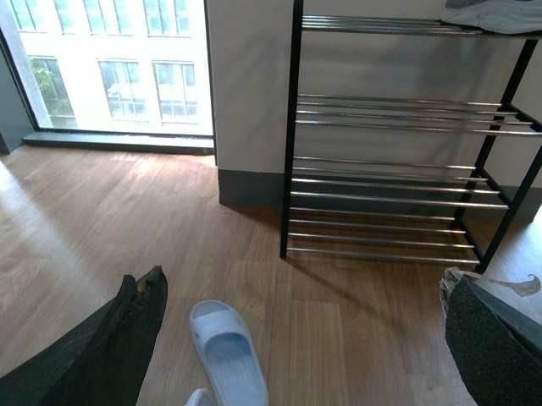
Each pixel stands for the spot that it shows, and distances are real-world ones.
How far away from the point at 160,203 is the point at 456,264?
83.1cm

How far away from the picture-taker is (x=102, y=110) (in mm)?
1521

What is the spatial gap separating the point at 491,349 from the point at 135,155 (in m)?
1.414

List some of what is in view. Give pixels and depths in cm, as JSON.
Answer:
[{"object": "slide", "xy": [227, 356], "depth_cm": 60.8}]

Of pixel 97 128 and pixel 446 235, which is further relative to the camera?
pixel 97 128

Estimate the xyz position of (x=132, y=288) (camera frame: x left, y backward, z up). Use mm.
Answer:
(35, -84, -20)

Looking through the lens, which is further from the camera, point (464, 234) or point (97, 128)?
point (97, 128)

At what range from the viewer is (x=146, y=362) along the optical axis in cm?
8.7

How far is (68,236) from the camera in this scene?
89.0 centimetres

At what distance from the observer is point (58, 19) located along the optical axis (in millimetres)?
1343

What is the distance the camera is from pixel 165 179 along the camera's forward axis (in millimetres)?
1169

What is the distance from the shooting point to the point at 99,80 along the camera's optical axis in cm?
145.7

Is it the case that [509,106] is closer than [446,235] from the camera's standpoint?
Yes

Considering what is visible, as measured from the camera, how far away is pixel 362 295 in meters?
0.739

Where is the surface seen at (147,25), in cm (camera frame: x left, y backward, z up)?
(48.9, -133.3, 72.4)

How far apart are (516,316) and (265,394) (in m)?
0.562

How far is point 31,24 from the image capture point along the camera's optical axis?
1364 millimetres

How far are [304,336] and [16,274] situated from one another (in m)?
0.668
